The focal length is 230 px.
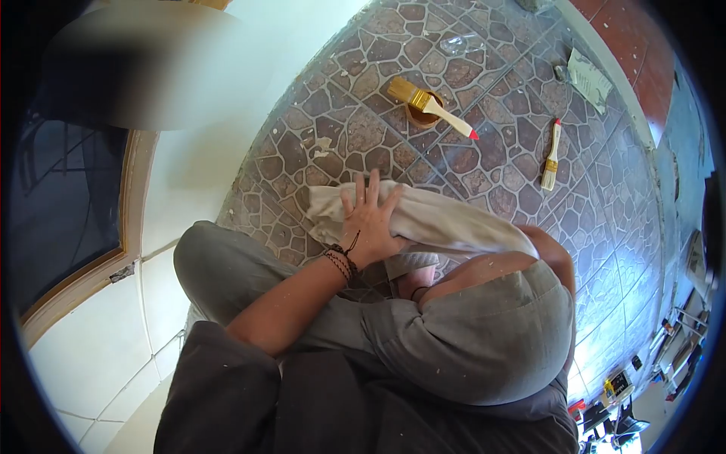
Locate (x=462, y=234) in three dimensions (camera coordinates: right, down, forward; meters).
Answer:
(0.147, 0.007, 0.330)

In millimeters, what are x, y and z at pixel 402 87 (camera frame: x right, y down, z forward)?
(56, -217, 303)

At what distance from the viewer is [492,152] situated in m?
0.395

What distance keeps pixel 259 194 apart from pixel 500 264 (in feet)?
1.748

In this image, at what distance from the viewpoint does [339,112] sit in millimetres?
431

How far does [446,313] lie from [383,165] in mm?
350

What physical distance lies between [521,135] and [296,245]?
57.4 cm

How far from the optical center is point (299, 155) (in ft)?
1.563

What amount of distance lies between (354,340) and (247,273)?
176 mm

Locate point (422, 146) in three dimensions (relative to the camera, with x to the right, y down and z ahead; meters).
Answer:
(0.113, -0.162, 0.424)

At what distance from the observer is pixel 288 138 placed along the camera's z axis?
0.469m

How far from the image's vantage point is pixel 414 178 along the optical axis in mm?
448

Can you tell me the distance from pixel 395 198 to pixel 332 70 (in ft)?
1.005

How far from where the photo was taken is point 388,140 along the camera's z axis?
1.427ft

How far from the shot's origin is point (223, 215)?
0.572 m

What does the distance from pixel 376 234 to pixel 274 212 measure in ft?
0.990

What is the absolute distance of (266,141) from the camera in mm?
480

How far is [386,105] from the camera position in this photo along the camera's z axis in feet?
1.346

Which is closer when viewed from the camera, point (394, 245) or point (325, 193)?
point (394, 245)
